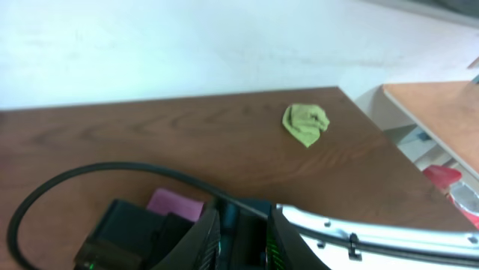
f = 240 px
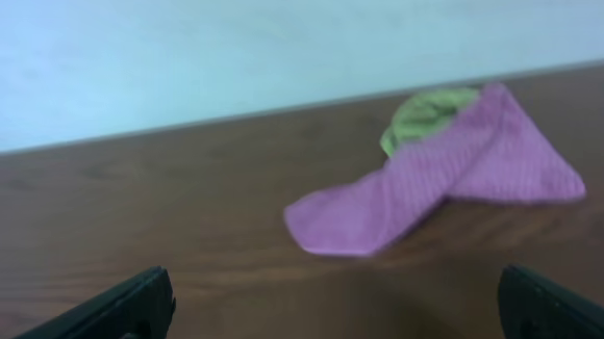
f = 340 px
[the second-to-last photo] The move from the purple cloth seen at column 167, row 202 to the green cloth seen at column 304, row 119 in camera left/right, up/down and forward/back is 34.9 cm right, 18.5 cm up and 27.6 cm forward.
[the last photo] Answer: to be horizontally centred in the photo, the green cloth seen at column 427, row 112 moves left.
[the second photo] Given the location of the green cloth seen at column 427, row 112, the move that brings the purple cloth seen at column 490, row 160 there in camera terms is 5.4 cm left, 5.7 cm up and 4.2 cm forward.
